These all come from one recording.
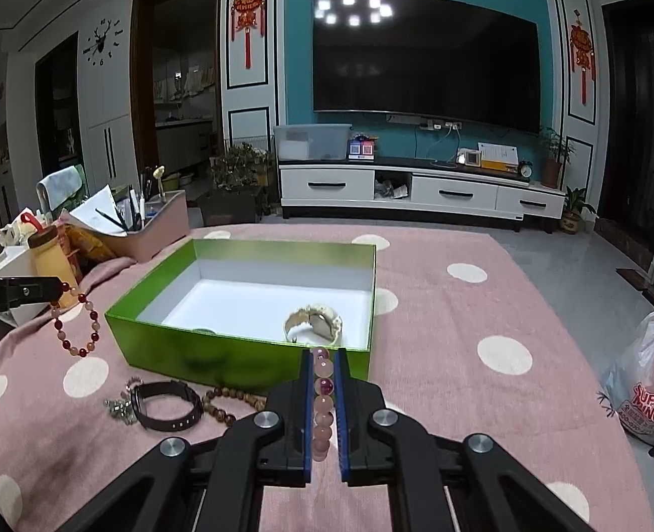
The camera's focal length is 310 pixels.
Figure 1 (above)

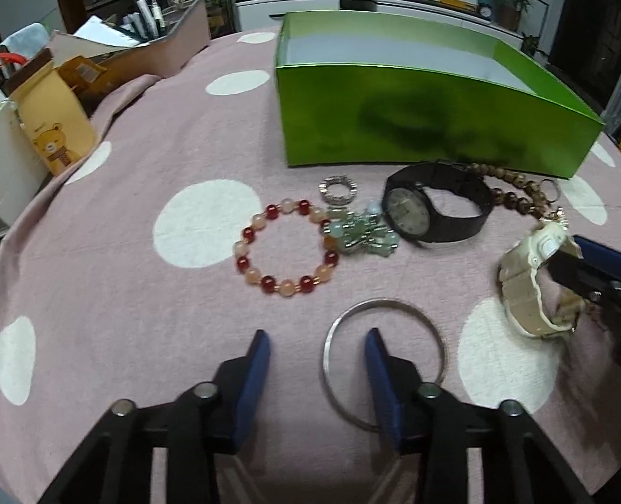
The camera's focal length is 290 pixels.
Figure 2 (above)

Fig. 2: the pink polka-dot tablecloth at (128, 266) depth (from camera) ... 0.15 m
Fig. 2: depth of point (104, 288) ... 0.14 m
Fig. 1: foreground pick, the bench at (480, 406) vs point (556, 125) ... The bench at (480, 406)
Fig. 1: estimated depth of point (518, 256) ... 1.55 m
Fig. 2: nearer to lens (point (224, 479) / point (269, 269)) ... Point (224, 479)
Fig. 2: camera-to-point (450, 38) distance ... 0.25 m
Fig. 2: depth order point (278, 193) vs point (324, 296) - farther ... Point (278, 193)
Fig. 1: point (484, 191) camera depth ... 1.80 m
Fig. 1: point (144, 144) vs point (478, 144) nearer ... Point (478, 144)
